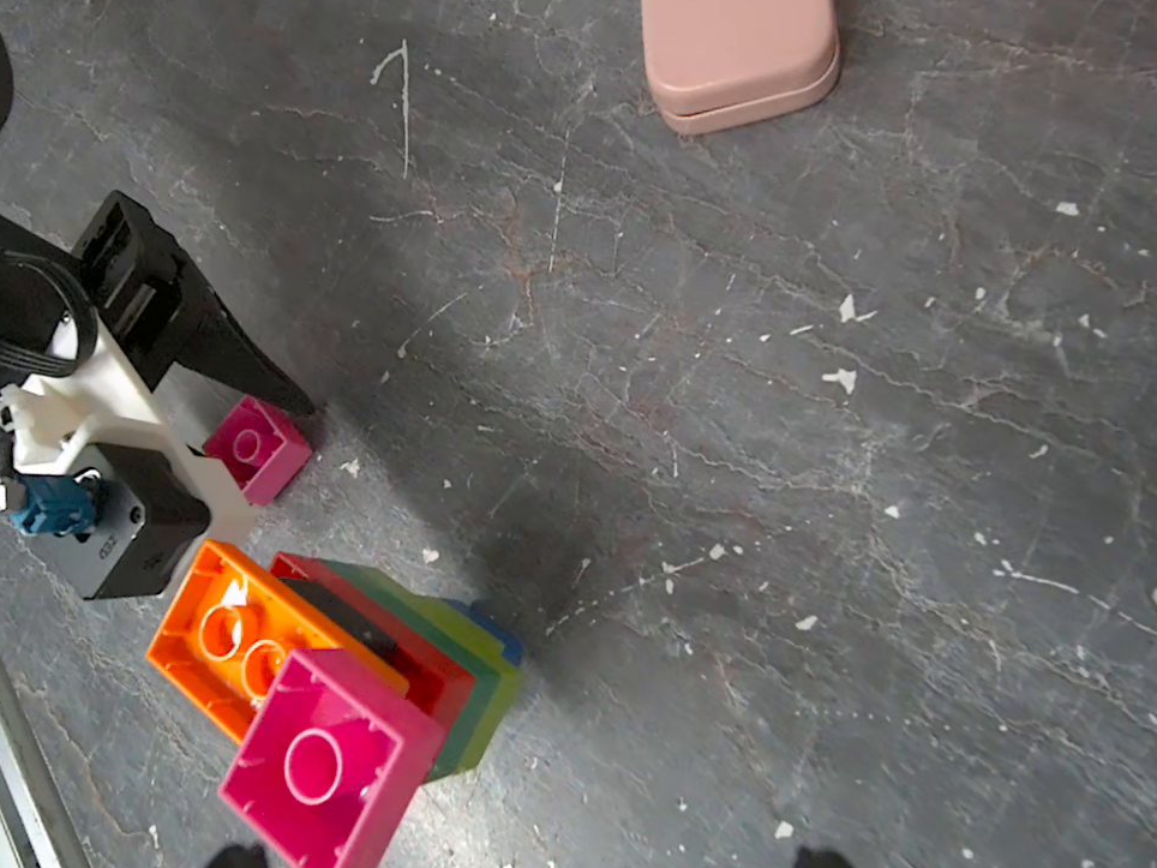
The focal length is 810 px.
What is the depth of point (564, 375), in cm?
31.8
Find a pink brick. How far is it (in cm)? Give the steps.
Position in the image: (336, 754)
Edges: (251, 728), (405, 811)
Apparent size = sqrt((405 - 251)**2 + (811 - 728)**2) = 175 px
Actual size ~ 3.5 cm
Depth = focal length * actual size / apparent size = 810 * 3.5 / 175 = 16.2 cm
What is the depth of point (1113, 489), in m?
0.249
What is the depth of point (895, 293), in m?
0.284
